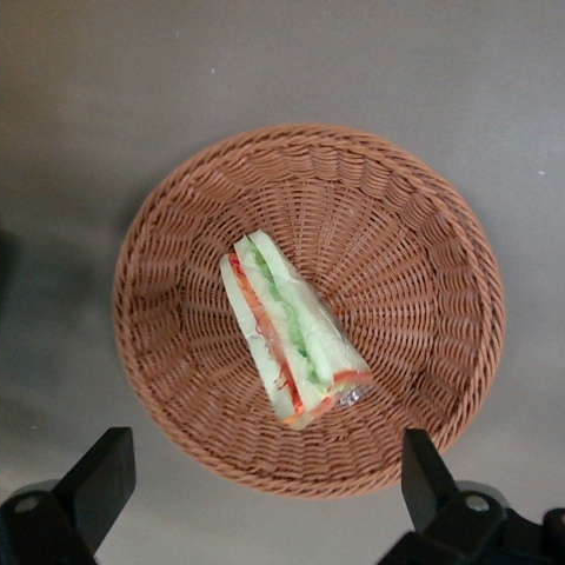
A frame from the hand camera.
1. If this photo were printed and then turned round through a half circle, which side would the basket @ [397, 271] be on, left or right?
left
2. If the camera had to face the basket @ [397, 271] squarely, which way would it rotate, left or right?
right
